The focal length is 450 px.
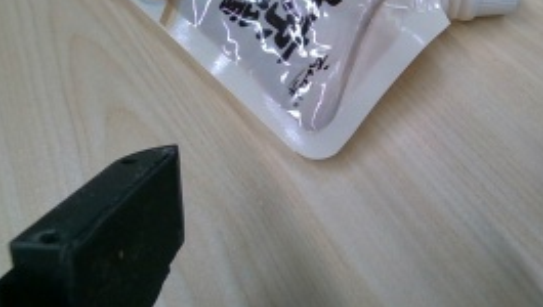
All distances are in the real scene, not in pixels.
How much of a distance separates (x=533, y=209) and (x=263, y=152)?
0.266 feet

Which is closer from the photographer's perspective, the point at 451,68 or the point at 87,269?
the point at 87,269

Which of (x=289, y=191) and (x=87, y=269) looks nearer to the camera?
(x=87, y=269)

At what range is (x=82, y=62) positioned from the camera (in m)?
0.18

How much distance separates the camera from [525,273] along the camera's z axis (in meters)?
0.11

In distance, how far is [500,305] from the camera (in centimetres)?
10.7

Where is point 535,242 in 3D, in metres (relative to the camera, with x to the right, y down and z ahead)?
(0.071, 0.024, 0.112)

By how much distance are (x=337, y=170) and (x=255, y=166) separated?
2.6cm

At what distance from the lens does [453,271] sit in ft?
0.37

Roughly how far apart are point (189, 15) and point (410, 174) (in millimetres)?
96

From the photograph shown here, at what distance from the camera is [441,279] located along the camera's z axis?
0.371ft

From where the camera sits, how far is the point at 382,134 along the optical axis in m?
0.14

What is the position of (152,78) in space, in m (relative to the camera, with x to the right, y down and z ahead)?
(-0.042, -0.027, 0.166)

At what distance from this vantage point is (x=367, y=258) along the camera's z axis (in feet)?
0.39

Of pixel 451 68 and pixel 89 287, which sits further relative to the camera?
pixel 451 68

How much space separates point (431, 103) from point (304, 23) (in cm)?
4.9

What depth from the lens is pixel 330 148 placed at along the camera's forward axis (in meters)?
0.13

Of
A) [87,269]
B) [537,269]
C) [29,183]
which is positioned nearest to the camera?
[87,269]

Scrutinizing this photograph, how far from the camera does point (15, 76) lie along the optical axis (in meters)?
0.18

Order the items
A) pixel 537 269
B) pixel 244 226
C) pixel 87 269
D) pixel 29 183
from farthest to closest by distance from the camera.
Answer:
pixel 29 183 > pixel 244 226 > pixel 537 269 > pixel 87 269

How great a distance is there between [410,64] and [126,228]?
0.11 metres

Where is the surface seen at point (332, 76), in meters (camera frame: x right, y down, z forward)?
(0.019, -0.024, 0.135)

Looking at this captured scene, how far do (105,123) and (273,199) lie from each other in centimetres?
6.7
